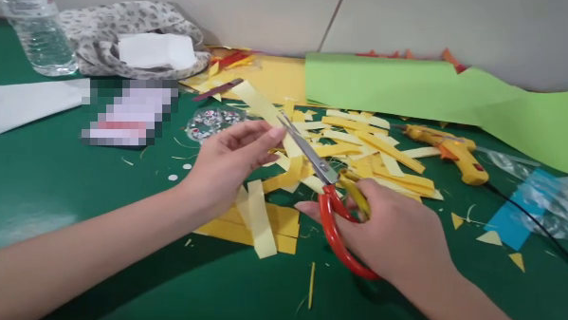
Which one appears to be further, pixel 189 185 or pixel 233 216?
pixel 233 216

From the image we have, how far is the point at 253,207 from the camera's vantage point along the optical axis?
0.32m

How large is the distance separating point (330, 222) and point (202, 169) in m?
0.12

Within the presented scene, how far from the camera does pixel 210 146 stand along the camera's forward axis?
27.8cm

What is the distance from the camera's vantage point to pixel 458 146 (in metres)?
0.46

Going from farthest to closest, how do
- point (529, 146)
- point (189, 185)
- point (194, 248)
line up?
point (529, 146), point (194, 248), point (189, 185)

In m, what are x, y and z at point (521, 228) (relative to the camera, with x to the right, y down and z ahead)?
(0.277, 0.100, 0.401)

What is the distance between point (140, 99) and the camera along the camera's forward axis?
386 mm

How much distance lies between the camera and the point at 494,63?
2.086 ft

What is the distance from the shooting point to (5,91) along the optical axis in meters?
0.37

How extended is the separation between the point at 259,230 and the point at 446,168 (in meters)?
0.29

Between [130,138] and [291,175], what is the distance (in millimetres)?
195

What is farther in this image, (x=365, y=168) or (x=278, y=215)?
(x=365, y=168)

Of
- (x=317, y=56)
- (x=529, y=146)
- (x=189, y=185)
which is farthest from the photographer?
(x=317, y=56)

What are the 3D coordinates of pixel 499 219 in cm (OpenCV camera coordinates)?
(25.5, 8.7, 40.2)

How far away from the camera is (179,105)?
421 millimetres

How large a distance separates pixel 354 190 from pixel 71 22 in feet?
1.86

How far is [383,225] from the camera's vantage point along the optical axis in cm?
26.4

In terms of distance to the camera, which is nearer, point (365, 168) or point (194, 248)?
point (194, 248)

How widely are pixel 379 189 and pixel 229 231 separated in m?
0.15

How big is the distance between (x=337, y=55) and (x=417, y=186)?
39.4cm

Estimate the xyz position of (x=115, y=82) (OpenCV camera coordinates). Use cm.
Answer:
(-27.1, -16.0, 43.6)

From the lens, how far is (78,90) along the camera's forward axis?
0.39m
